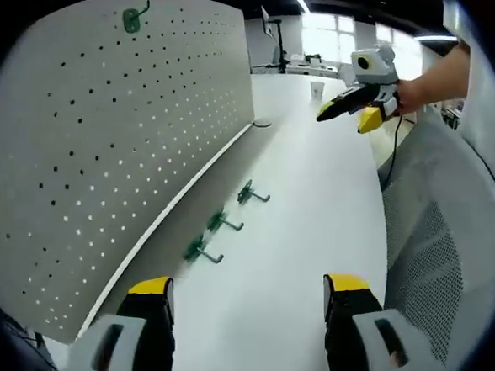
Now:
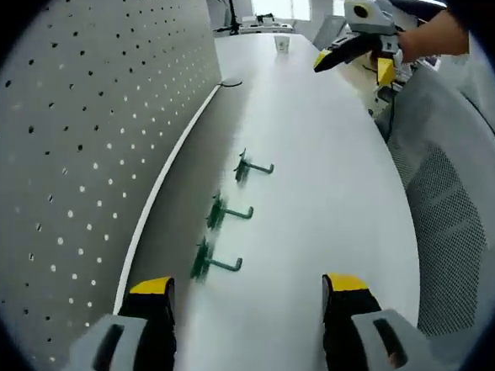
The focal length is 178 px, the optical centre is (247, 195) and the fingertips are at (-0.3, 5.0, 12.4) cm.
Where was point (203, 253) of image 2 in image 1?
[198, 244]
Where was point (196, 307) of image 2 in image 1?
[182, 281]
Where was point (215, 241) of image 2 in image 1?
[209, 239]
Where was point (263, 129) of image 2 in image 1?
[273, 167]
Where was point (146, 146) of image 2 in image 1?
[169, 172]
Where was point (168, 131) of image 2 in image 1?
[192, 162]
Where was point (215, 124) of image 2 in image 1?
[235, 159]
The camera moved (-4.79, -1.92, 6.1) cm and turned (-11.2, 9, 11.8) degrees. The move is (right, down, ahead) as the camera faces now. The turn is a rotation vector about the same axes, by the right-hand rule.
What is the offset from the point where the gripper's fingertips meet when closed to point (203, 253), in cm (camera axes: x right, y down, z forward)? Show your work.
Match in image 1: (198, 244)
Lens distortion: small
Corrected for the turn = (198, 244) rotated by (11.2, -9, -11.8) degrees = (177, 222)
Shift in y = 222 − 253 = -31 px
Pixels from centre = 222 − 195 = 27 px
Depth = (focal length × move down − pixels from centre × move ahead) ÷ shift = (178 × (-1.92) − 27 × 6.1) ÷ (-31) = (-341.76 − 164.7) ÷ (-31) = -506.46 ÷ (-31) = 16.3 cm
Right of the camera ≈ -4.2 cm
Down from the camera ≈ 5.6 cm
From the fingertips = (right, down, depth) − fingertips = (-4.2, 5.6, 16.3) − (-0.3, 5.0, 12.4) = (-3.9, 0.6, 3.9) cm
Between the fingers? no
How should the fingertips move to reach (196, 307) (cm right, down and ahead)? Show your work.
Match in image 1: (182, 281)
Lens distortion: too large to triangulate
Estimated depth ≈ 14.5 cm
Right of the camera ≈ -5.0 cm
Down from the camera ≈ 10.9 cm
From the fingertips = (right, down, depth) − fingertips = (-5.0, 10.9, 14.5) − (-0.3, 5.0, 12.4) = (-4.7, 5.9, 2.1) cm
Between the fingers? no
